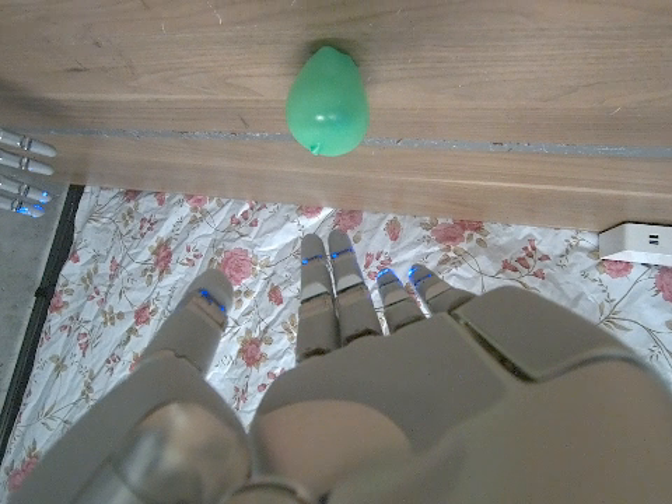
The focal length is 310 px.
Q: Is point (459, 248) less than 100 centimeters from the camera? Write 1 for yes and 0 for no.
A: 1
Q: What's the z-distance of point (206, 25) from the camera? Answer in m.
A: 0.271 meters
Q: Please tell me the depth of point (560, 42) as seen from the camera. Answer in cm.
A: 22.1 centimeters
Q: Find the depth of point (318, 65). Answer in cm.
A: 25.4 centimeters
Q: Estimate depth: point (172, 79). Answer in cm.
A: 34.8 centimeters
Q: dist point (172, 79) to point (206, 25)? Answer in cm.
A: 10.1 centimeters
